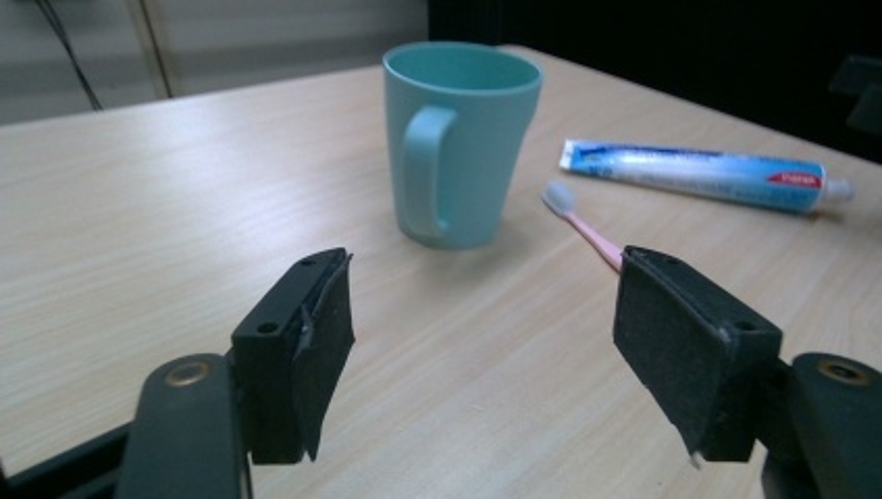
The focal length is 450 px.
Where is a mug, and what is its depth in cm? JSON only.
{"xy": [479, 71], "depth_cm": 28.1}
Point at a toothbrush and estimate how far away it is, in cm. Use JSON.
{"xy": [558, 198], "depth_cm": 32.6}
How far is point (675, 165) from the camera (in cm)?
34.6
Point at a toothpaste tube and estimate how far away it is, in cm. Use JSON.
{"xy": [770, 181], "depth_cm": 33.0}
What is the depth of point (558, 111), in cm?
48.0
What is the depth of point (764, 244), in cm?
30.8
